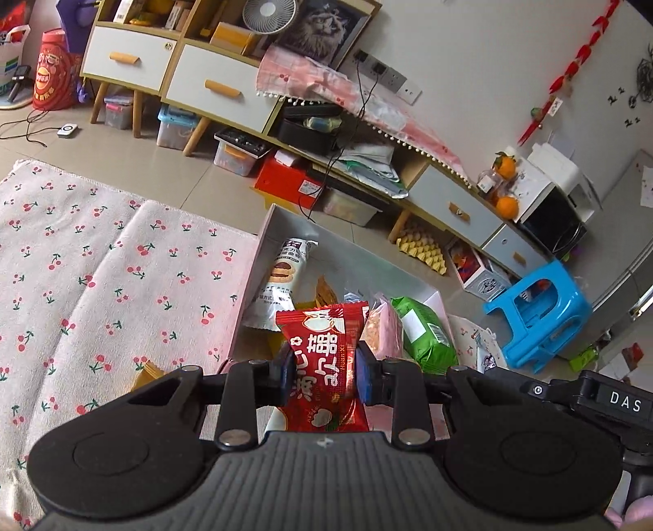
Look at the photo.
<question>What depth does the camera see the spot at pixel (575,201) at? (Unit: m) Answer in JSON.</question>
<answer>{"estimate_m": 1.048}</answer>
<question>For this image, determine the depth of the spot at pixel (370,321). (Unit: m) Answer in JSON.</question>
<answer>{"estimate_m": 0.292}</answer>
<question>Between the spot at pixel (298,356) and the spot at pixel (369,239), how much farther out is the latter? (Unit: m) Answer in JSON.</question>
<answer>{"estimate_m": 1.034}</answer>
